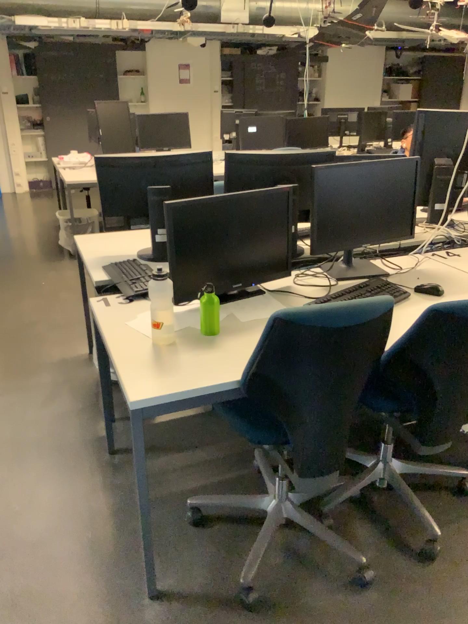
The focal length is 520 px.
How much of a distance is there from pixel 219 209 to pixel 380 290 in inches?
29.8

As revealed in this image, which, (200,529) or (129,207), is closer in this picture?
(200,529)

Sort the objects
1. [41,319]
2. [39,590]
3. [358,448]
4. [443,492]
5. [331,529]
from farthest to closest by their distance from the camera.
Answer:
[41,319], [358,448], [443,492], [331,529], [39,590]

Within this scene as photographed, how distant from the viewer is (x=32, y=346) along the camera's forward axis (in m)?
3.25

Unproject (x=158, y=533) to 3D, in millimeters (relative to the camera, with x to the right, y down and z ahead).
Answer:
(-268, 823, 1867)

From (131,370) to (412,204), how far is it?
1532 millimetres

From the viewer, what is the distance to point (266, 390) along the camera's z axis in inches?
56.1

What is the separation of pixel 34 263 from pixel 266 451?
3498 millimetres

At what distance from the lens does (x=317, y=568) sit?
5.69ft

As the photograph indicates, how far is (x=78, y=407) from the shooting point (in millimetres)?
2615

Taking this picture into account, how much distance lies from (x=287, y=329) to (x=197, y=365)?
14.7 inches

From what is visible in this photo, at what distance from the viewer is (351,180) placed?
2162 mm

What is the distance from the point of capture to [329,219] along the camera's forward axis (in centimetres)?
218

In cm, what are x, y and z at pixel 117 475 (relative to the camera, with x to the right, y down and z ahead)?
(-48, 71, 215)

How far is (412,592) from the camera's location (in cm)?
166

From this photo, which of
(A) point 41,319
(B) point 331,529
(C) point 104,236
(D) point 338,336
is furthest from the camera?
(A) point 41,319

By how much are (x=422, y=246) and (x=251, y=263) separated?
104 centimetres

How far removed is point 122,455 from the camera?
2.27 m

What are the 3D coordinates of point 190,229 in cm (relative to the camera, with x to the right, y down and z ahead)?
(-15, -27, 187)

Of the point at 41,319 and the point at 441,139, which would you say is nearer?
the point at 441,139

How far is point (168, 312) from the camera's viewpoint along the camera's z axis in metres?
1.76

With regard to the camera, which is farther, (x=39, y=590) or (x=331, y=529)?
(x=331, y=529)

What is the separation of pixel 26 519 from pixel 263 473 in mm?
902
